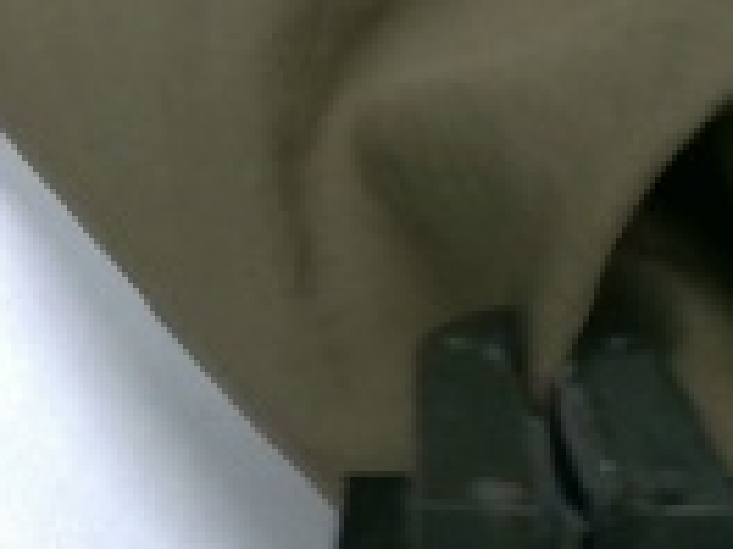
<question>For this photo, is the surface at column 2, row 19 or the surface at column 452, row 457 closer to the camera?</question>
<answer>The surface at column 452, row 457</answer>
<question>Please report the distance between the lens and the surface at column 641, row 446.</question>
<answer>~8.4cm</answer>
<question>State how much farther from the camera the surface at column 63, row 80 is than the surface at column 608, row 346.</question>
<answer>~4.2cm</answer>
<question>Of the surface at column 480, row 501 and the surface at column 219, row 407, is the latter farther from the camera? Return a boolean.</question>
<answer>True</answer>
